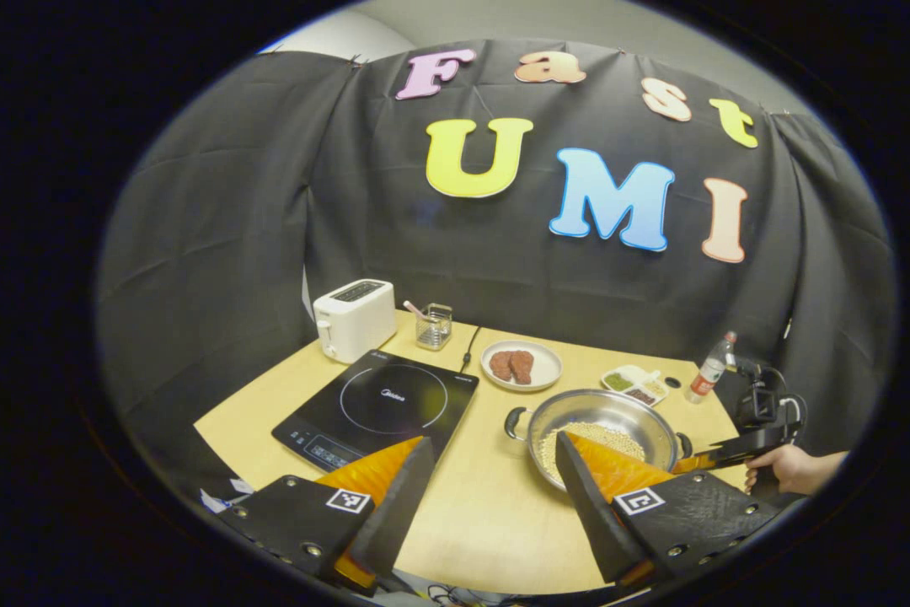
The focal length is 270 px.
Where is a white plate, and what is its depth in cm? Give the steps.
Pixel: (547, 369)
Endpoints: (481, 366), (561, 366)
Apparent span = 561 − 481 = 80 px
Physical span ≈ 21.3 cm
Distance = focal length × physical span / apparent span = 270 × 21.3 / 80 = 71.9 cm
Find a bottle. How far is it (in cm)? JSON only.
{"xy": [711, 369], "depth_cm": 51.7}
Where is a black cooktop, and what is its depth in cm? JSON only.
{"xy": [393, 399], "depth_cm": 45.5}
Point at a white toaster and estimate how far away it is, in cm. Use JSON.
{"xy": [355, 308], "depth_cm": 57.0}
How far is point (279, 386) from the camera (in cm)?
45.6
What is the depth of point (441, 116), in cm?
65.7
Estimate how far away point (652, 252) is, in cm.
71.1
